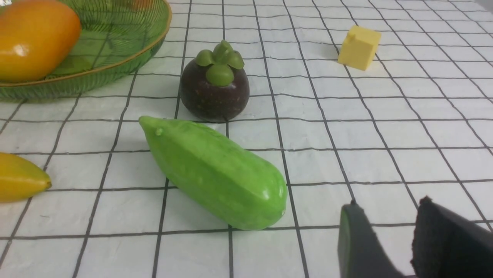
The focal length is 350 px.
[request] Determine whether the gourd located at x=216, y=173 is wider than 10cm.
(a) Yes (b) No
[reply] b
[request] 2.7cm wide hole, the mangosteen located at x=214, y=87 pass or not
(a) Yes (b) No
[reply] b
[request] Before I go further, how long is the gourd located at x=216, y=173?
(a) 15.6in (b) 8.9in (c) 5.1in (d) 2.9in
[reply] c
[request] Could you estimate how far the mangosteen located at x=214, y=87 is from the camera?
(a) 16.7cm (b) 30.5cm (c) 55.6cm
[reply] b
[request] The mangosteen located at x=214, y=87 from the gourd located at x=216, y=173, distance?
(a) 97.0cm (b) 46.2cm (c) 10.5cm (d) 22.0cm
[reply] c
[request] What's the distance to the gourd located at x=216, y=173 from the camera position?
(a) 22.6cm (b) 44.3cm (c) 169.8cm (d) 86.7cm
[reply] a
